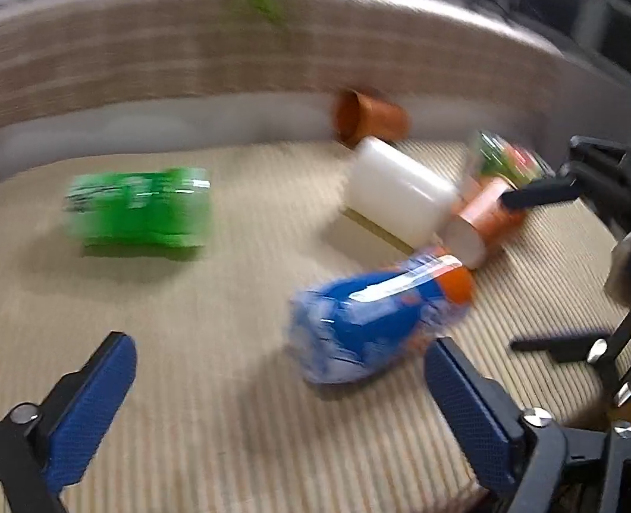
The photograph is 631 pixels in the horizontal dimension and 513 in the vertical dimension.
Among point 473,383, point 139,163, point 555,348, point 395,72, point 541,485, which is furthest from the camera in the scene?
point 395,72

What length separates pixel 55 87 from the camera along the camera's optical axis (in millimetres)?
297

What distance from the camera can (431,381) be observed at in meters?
0.109

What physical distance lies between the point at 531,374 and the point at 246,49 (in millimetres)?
434

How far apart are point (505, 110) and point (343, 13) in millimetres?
368

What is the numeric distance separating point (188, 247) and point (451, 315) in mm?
218

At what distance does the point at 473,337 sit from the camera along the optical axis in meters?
0.289

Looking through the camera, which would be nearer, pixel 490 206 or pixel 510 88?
pixel 490 206

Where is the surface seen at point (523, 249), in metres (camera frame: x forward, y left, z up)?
(0.381, -0.245, 0.006)

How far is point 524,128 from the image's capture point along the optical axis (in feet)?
1.984

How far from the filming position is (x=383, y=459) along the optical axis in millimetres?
210

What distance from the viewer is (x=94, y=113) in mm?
345

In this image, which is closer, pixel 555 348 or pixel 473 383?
pixel 473 383

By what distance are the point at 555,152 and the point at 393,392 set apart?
2.493 feet

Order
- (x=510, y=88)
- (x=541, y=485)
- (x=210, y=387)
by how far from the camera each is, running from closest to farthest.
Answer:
(x=541, y=485) < (x=210, y=387) < (x=510, y=88)

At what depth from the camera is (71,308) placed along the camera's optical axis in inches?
9.32

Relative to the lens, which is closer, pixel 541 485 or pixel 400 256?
pixel 541 485

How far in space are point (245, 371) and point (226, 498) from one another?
0.090 metres

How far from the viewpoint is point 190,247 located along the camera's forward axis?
302mm

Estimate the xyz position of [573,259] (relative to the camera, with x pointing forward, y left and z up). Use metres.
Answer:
(0.389, -0.335, -0.008)

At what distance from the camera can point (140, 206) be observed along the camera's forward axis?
0.253 metres

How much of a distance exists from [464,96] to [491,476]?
562 millimetres

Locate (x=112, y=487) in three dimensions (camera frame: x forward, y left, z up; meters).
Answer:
(0.162, 0.116, -0.141)
